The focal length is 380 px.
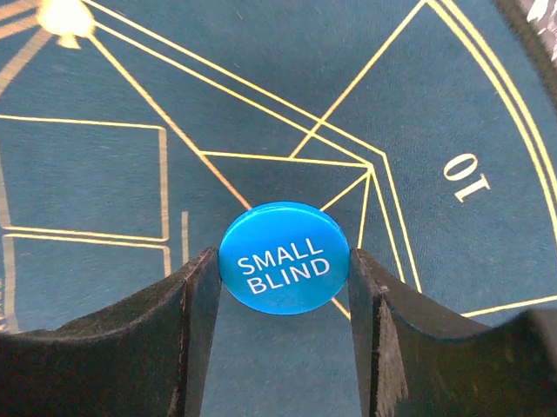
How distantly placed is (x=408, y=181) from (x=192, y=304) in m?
0.124

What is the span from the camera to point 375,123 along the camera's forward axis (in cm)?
17.8

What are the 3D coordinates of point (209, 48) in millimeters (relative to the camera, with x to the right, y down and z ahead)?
(-31, -74, 176)

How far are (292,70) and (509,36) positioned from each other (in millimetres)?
99

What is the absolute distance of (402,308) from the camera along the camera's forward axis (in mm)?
83

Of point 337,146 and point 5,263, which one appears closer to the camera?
point 337,146

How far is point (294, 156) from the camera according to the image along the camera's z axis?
18.6 centimetres

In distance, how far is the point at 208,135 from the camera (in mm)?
187

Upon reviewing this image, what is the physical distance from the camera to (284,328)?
0.696 feet

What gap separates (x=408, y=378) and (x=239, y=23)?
0.161 metres

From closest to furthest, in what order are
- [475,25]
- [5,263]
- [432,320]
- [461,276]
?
[432,320]
[475,25]
[461,276]
[5,263]

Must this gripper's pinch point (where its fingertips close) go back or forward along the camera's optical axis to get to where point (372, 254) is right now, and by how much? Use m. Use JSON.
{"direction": "forward", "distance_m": 0.047}

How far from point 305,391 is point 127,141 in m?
0.172

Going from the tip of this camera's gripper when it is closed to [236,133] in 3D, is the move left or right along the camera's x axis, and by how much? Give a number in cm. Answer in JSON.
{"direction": "left", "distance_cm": 2.3}

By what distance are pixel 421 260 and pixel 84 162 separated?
180 mm

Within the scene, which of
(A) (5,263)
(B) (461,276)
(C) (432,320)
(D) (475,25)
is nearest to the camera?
(C) (432,320)

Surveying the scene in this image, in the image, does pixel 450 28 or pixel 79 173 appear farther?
pixel 79 173

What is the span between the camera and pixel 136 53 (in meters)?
0.179

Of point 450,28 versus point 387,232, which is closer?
point 450,28

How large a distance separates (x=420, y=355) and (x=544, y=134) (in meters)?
0.163

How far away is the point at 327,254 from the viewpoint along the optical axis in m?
0.141

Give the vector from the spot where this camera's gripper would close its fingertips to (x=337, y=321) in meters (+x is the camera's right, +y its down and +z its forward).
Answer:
(0.030, 0.044, 0.059)

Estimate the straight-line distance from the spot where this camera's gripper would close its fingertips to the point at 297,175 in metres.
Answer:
0.053

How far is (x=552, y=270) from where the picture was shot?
0.189 meters

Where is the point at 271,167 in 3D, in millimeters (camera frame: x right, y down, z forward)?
(-3, -20, 188)

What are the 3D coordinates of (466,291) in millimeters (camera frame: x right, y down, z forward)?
(102, 45, 197)

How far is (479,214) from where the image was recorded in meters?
0.185
